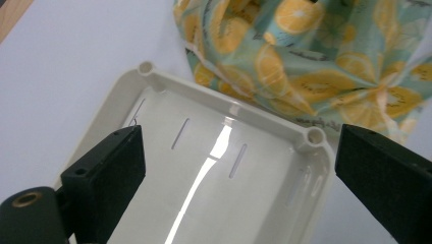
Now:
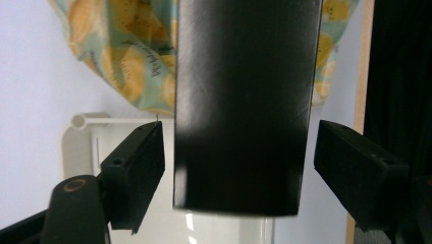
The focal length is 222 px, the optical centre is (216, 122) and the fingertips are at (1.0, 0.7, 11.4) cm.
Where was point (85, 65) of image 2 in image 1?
[180, 32]
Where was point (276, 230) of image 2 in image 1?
out of view
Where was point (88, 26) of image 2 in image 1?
out of view
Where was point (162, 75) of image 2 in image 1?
[262, 41]
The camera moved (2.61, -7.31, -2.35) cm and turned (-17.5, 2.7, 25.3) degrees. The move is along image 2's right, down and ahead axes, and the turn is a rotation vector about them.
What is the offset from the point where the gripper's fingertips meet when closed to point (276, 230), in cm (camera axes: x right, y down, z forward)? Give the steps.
Same point in image 1: out of view, so can't triangulate
Depth: about 23.5 cm
Right of the camera: about 6.4 cm
Down from the camera: about 11.6 cm
Offset = (right, down, depth) - fingertips = (6.4, 11.6, 23.5) - (1.0, 0.7, 11.4) = (5.4, 10.9, 12.1) cm
Between the fingers? no
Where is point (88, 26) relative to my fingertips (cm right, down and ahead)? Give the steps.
Same point in image 1: out of view, so can't triangulate
Depth: about 14.5 cm
Right of the camera = (x - centre x) * depth / focal length = (88 - 216) * 14.5 / 222 = -8.4 cm
Down from the camera = (y - centre y) * depth / focal length = (26 - 122) * 14.5 / 222 = -6.3 cm
Offset = (right, down, depth) - fingertips = (-8.4, -6.3, 14.5) - (1.0, 0.7, 11.4) = (-9.4, -7.0, 3.1) cm
Between the fingers? no
